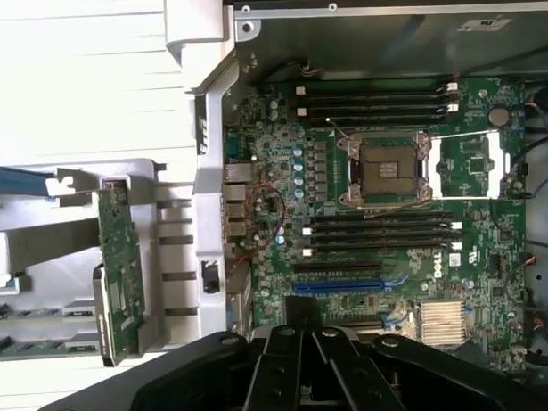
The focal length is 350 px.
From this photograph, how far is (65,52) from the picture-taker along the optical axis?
37.9cm

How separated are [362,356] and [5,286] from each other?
0.41m

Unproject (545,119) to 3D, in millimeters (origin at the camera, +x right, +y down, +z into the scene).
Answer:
(272, -86, 349)

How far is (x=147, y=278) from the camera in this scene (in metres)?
0.38

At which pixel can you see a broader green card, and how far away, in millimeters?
(119, 271), 319 millimeters

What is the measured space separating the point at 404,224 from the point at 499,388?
11.37 inches

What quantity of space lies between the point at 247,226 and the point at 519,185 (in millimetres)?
281

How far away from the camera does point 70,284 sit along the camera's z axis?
14.70 inches

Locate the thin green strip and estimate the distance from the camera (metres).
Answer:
(32, 347), 0.366 metres

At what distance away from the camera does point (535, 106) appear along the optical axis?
34.7 centimetres

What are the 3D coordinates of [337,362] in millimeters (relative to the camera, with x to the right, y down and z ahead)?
(16, 41, 90)

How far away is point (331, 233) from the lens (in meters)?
0.36

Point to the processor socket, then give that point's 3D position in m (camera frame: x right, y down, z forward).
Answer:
(385, 168), at (0.113, -0.037, 0.357)

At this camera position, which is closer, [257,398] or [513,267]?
[257,398]

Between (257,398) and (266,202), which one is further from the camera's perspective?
(266,202)

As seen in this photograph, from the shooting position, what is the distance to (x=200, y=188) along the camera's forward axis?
210 mm

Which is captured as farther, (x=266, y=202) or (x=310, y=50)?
(x=266, y=202)

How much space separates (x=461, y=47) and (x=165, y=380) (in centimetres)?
31.9

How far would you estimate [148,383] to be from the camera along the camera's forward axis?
82 mm

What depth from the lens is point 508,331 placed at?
362 millimetres
